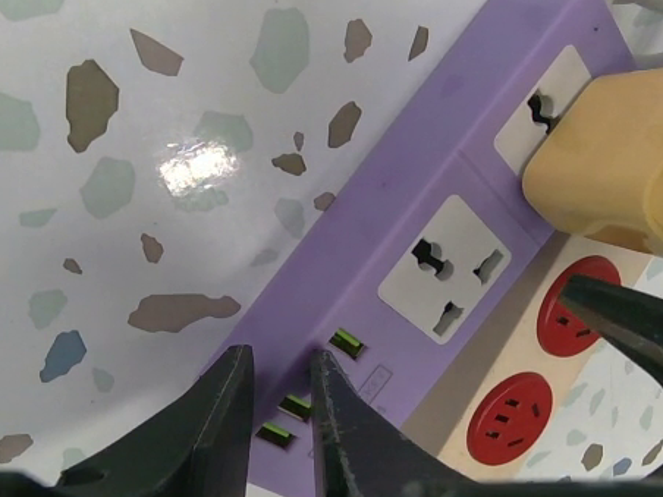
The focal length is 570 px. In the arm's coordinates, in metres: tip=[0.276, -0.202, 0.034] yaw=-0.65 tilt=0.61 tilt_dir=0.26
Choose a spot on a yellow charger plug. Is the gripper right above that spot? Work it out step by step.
Yellow charger plug: pixel (656, 163)
Going straight down, the gripper lands at: (277, 354)
Error right in the image: about 0.065 m
Error up in the image: about 0.055 m
Image right, in the arm's axes = (cos(yaw), sin(yaw)) = (cos(-0.65), sin(-0.65)) = (0.796, -0.605)
Image up, in the arm's axes = (-sin(yaw), cos(yaw)) = (0.605, 0.796)
Move = error right * image right + error up * image up = 0.065 * (0.796, -0.605) + 0.055 * (0.605, 0.796) = (0.085, 0.004) m
Target = tip + move = (0.276, -0.202) + (0.085, 0.004) = (0.361, -0.198) m
Length of the move = sqrt(0.085^2 + 0.004^2) = 0.085 m
Lined up (within 0.02 m)? 0.085 >= 0.02, so no
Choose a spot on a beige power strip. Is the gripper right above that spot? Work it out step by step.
Beige power strip: pixel (505, 349)
Going straight down, the gripper lands at: (277, 354)
Error right in the image: about 0.077 m
Error up in the image: about -0.015 m
Image right, in the arm's axes = (cos(yaw), sin(yaw)) = (cos(-0.65), sin(-0.65)) = (0.796, -0.605)
Image up, in the arm's axes = (-sin(yaw), cos(yaw)) = (0.605, 0.796)
Move = error right * image right + error up * image up = 0.077 * (0.796, -0.605) + (-0.015) * (0.605, 0.796) = (0.052, -0.059) m
Target = tip + move = (0.276, -0.202) + (0.052, -0.059) = (0.328, -0.261) m
Length of the move = sqrt(0.052^2 + (-0.059)^2) = 0.079 m
Lined up (within 0.02 m)? 0.079 >= 0.02, so no
